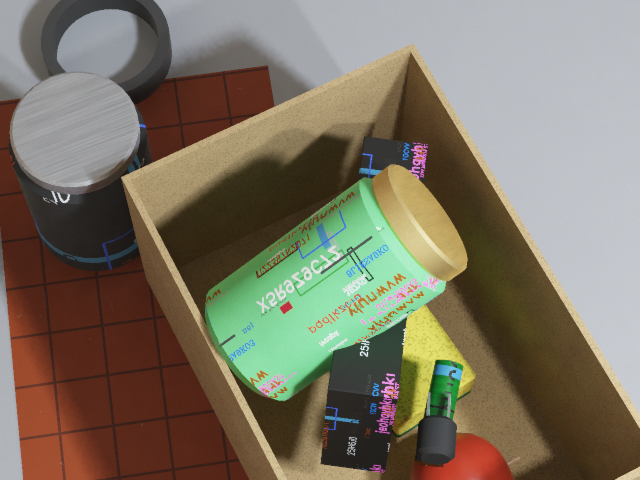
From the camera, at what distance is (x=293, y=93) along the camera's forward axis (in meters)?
1.240

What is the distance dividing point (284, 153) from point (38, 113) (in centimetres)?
15.8

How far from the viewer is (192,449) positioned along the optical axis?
44.81 inches

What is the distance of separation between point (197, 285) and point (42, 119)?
176 mm

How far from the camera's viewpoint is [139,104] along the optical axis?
1.235 metres

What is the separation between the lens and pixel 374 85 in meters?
1.079

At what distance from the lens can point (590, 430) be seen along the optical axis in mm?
1063

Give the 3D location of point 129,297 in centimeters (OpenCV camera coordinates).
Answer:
(-13.1, 4.0, 117.9)

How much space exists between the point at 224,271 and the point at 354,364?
0.770 feet

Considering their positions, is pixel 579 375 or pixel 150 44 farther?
pixel 150 44

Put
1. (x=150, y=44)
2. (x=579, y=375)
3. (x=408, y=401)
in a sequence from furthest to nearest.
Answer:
(x=150, y=44) > (x=408, y=401) > (x=579, y=375)

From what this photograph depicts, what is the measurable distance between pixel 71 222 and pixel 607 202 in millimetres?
379

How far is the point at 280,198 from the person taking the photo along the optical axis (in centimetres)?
116.5

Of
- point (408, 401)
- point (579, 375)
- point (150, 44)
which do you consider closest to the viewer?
point (579, 375)

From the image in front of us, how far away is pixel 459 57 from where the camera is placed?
125.2 cm

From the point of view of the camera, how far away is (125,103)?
107.7 cm

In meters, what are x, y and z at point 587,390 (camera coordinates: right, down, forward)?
(0.161, 0.091, 1.031)

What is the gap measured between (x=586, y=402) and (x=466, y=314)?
151 mm

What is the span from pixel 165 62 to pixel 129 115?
0.534 ft

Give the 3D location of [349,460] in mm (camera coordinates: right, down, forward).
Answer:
(18, 133, 1033)

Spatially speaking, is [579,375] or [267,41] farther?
[267,41]

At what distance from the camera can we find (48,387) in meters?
1.154
